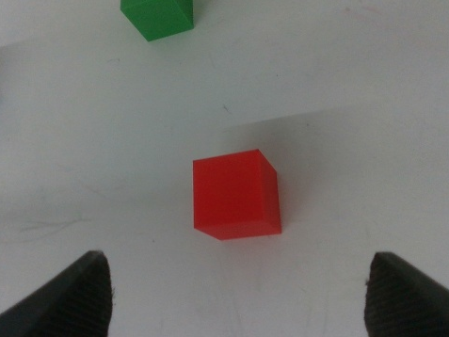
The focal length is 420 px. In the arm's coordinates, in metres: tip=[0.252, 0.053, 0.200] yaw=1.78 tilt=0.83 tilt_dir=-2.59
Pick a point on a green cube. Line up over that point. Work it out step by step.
Green cube: at (161, 16)
Going straight down, the gripper lands at: (325, 328)
Gap right in the image ≈ -0.115 m
Gap up in the image ≈ 0.271 m
Image right, in the arm's axes = (cos(yaw), sin(yaw)) = (cos(1.78), sin(1.78)) = (-0.208, 0.978)
Image up, in the arm's axes = (-sin(yaw), cos(yaw)) = (-0.978, -0.208)
Move = gap right × image right + gap up × image up = -0.115 × (-0.208, 0.978) + 0.271 × (-0.978, -0.208) = (-0.241, -0.169) m
New position = tip + move = (0.252, 0.053) + (-0.241, -0.169) = (0.011, -0.116) m
Distance to move = √((-0.241)² + (-0.169)²) = 0.294 m
Lined up before moving (within 0.02 m)? 0.294 ≥ 0.02, so no
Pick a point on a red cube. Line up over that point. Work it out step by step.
Red cube: at (236, 197)
Going straight down, the gripper lands at: (325, 328)
Gap right in the image ≈ -0.039 m
Gap up in the image ≈ 0.075 m
Image right, in the arm's axes = (cos(yaw), sin(yaw)) = (cos(1.78), sin(1.78)) = (-0.208, 0.978)
Image up, in the arm's axes = (-sin(yaw), cos(yaw)) = (-0.978, -0.208)
Move = gap right × image right + gap up × image up = -0.039 × (-0.208, 0.978) + 0.075 × (-0.978, -0.208) = (-0.065, -0.054) m
New position = tip + move = (0.252, 0.053) + (-0.065, -0.054) = (0.187, -0.001) m
Distance to move = √((-0.065)² + (-0.054)²) = 0.085 m
Lined up before moving (within 0.02 m)? 0.085 ≥ 0.02, so no
